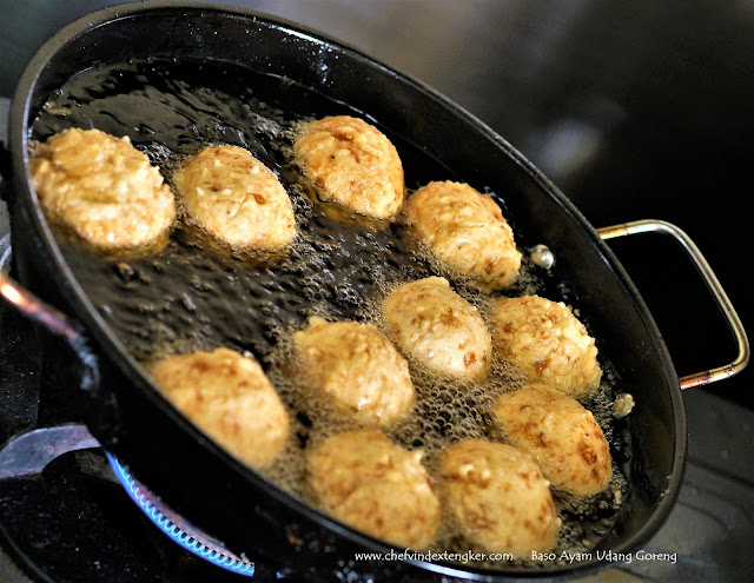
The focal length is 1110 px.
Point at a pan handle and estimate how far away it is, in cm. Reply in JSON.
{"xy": [709, 283], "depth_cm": 45.5}
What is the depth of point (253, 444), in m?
0.334
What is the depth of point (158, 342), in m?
0.348
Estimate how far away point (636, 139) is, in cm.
58.4
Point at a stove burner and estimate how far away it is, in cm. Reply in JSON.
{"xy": [179, 525], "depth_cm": 37.2}
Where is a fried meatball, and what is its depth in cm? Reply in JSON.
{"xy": [101, 189], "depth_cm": 36.2}
